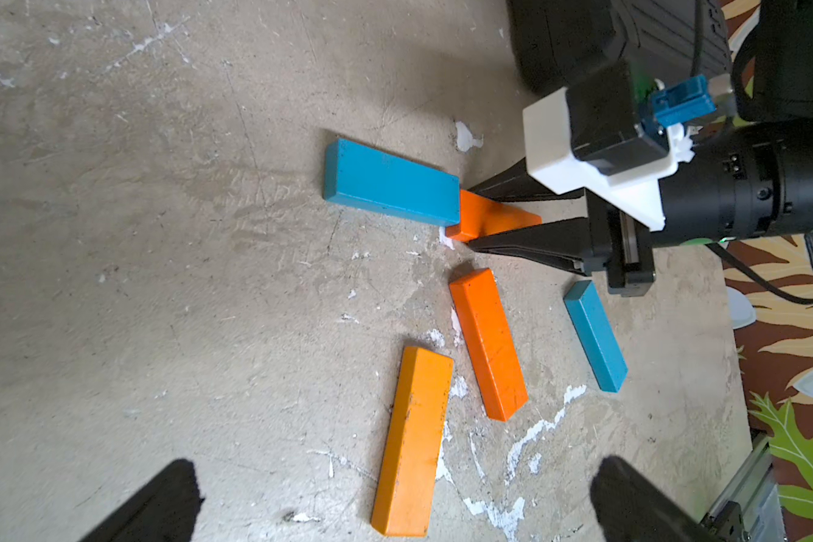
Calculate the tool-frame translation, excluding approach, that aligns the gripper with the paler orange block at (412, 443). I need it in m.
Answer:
right by 0.005, down by 0.095
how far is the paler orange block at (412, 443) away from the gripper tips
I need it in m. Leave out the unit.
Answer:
0.130
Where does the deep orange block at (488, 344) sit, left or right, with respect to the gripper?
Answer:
right
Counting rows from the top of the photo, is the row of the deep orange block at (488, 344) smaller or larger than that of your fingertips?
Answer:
smaller
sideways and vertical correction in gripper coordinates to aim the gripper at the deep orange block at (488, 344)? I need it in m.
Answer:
right by 0.055, down by 0.081
